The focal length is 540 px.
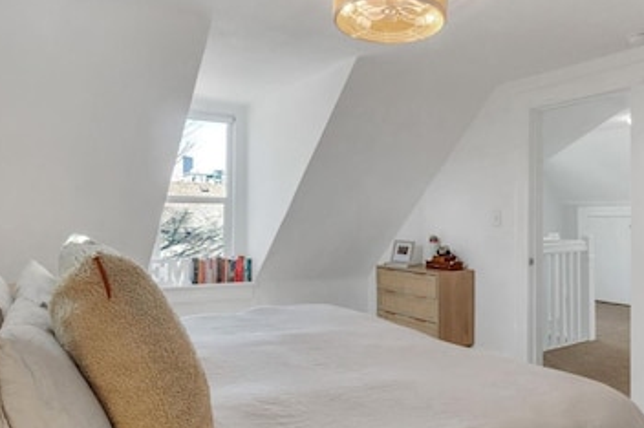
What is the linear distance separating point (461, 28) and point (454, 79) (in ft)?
2.80

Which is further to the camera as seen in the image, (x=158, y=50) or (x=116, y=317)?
(x=158, y=50)

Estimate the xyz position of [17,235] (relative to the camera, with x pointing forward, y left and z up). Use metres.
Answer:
(3.23, 1.79, -0.13)

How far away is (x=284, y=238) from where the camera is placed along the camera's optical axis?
4.44 m

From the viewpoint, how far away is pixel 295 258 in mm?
4670

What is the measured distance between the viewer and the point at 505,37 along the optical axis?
3.13m

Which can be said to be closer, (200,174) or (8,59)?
(8,59)

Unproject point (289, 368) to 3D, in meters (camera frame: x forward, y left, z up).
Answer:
(1.86, 0.11, -0.53)

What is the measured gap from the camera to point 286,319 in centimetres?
262

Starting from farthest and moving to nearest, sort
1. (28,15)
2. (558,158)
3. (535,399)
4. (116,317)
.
(558,158)
(28,15)
(535,399)
(116,317)

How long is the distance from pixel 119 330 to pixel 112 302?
5 cm

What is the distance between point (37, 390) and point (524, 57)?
11.2ft

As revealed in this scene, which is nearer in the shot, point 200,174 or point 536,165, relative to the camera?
point 536,165

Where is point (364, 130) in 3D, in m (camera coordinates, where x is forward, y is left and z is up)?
(3.97, -0.32, 0.61)

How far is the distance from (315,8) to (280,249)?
225 centimetres

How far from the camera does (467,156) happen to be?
173 inches

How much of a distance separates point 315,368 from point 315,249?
283 centimetres

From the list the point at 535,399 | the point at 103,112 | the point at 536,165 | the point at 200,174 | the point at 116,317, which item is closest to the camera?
the point at 116,317

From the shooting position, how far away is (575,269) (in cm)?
485

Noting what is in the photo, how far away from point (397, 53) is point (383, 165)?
3.65 feet

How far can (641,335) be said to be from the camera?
10.3ft

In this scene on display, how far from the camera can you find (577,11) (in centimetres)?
272

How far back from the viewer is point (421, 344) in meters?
2.15
